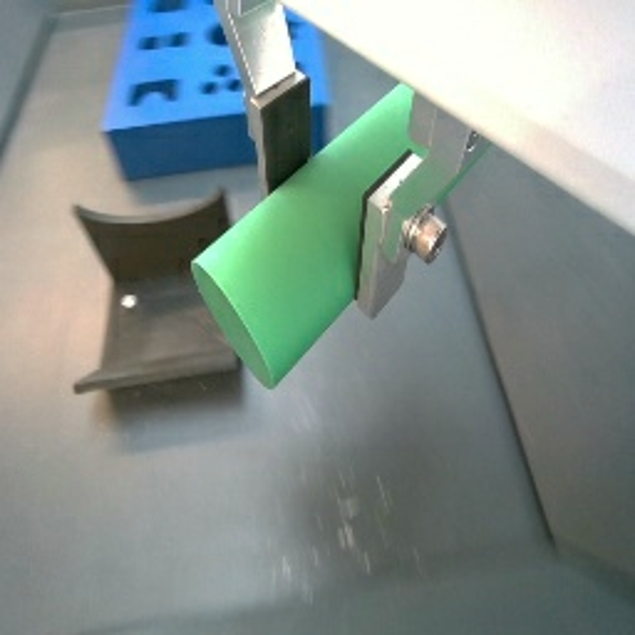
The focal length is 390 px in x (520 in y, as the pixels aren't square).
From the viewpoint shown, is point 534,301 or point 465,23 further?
point 534,301

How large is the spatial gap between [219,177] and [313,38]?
16.3 cm

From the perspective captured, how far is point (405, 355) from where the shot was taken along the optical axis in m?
0.33

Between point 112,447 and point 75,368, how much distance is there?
0.07 meters

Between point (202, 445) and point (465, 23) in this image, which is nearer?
point (465, 23)

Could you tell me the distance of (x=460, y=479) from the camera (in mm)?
282

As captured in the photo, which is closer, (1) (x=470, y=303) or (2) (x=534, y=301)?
(2) (x=534, y=301)

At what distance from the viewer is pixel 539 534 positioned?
26.5 cm

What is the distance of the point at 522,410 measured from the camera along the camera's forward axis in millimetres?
289

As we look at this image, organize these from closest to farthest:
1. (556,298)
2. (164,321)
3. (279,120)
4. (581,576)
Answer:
(279,120)
(581,576)
(556,298)
(164,321)

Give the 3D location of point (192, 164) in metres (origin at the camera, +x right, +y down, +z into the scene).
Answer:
(-0.129, -0.125, 0.423)

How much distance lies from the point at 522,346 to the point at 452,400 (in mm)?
61

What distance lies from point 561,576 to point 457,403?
10.6cm

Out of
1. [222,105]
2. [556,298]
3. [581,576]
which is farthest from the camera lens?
[222,105]

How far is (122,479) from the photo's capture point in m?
0.29

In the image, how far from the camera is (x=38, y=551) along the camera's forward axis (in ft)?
0.89

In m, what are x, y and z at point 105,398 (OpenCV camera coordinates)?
(-0.169, 0.050, 0.318)

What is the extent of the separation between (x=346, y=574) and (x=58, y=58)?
0.61 m

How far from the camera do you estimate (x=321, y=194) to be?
5.11 inches

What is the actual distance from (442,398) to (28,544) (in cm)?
31.7

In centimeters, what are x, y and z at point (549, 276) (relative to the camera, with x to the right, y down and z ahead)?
(18.2, -2.3, 29.3)

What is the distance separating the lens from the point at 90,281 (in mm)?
369

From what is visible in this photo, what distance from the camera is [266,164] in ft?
0.45
